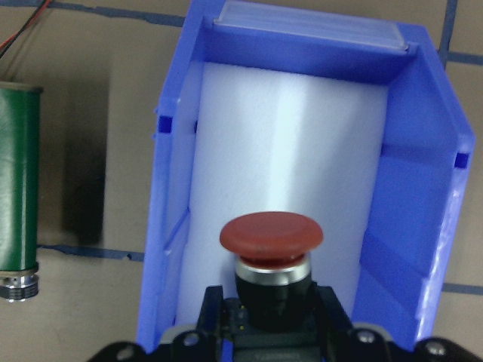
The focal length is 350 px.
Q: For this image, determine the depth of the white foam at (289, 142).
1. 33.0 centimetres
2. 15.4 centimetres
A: 1.
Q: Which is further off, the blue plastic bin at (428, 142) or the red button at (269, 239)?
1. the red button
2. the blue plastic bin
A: 2.
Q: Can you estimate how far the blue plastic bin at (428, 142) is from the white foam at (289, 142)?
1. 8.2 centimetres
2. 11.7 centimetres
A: 2.
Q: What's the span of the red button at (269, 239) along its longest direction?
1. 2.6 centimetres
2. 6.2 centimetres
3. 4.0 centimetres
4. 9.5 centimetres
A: 3.
